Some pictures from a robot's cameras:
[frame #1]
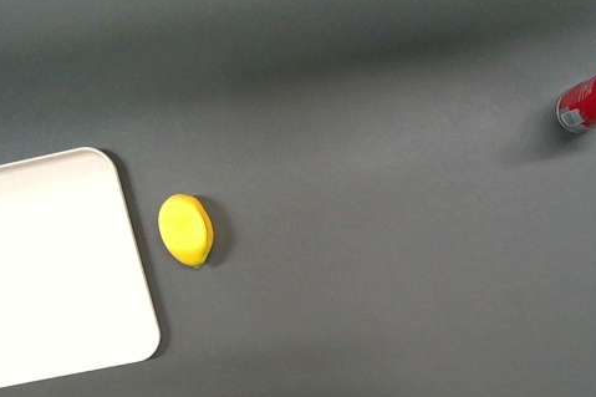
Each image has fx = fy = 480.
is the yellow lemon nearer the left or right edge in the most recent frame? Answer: left
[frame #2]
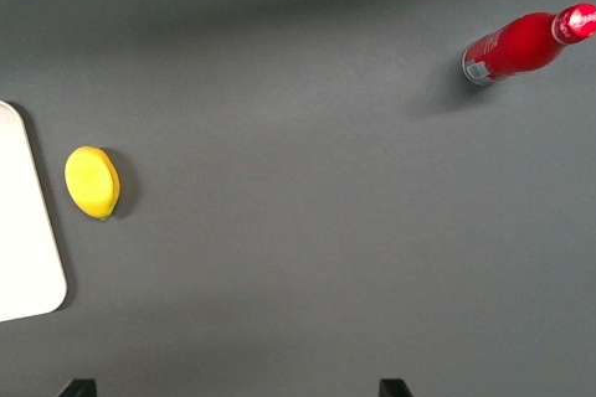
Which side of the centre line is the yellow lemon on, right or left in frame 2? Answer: left
